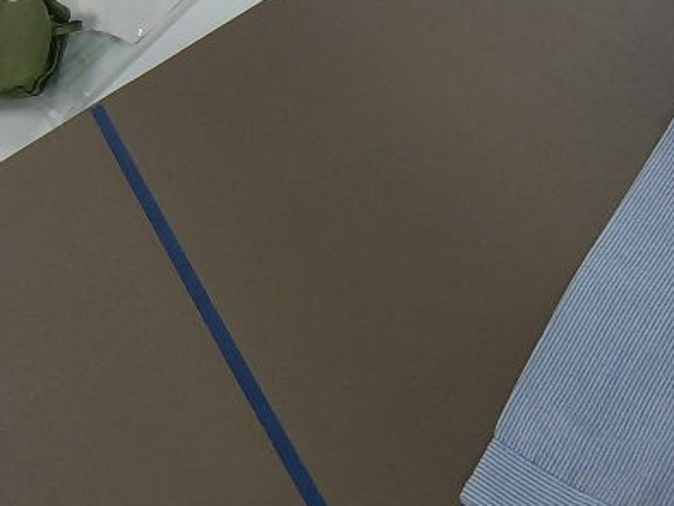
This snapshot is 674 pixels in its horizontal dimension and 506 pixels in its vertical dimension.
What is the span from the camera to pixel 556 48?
21.21 inches

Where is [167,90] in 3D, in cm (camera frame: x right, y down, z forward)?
(-12.6, -12.2, 60.5)

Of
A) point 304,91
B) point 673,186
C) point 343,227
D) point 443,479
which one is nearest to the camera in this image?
point 443,479

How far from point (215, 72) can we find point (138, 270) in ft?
0.524

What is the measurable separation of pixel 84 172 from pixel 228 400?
211 millimetres

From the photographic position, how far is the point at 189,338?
522 millimetres

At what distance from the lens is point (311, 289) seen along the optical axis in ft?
1.688

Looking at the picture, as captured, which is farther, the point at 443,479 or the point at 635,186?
the point at 635,186

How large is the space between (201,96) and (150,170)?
67mm

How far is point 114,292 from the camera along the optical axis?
1.799 feet

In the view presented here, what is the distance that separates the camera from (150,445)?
50.1cm

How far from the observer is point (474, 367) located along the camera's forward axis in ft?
1.540

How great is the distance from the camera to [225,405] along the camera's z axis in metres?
0.499

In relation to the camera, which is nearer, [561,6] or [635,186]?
[635,186]

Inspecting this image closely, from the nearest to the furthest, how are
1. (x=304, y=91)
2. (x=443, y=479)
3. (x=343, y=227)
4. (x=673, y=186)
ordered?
(x=443, y=479)
(x=673, y=186)
(x=343, y=227)
(x=304, y=91)

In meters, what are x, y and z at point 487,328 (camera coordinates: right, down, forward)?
(0.091, 0.046, 0.476)

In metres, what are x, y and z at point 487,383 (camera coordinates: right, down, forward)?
(0.088, 0.076, 0.464)

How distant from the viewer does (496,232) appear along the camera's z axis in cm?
49.8

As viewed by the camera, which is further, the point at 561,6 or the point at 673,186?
the point at 561,6

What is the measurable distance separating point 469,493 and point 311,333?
5.39 inches

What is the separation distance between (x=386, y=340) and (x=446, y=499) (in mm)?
99

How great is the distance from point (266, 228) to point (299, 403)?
0.121 meters

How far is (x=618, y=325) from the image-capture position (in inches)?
17.87
